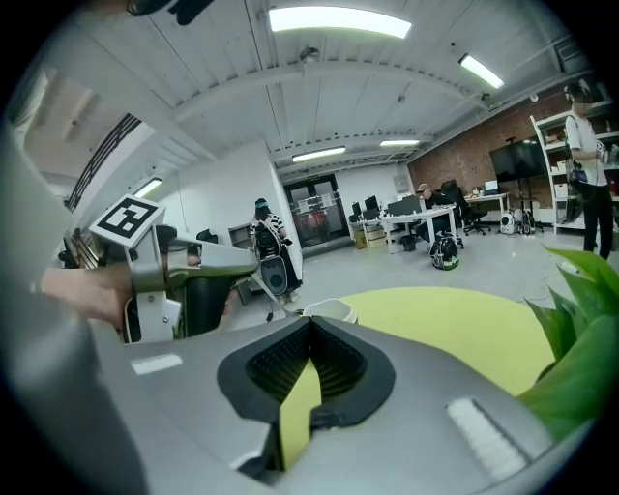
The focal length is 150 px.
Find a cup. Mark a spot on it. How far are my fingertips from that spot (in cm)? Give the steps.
Where the fingertips would meet: pixel (302, 313), depth ≈ 10.7 cm
Cup: pixel (329, 309), depth ≈ 26.3 cm
Forward = object depth - fingertip depth = 26.3 - 10.7 = 15.6 cm
Right of the fingertips ≈ 4.1 cm
Down from the fingertips ≈ 7.0 cm
Total distance = √(forward² + right² + down²) = √(15.6² + 4.1² + 7.0²) = 17.6 cm
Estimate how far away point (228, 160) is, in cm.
227.1
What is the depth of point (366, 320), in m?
0.28
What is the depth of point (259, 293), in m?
2.43
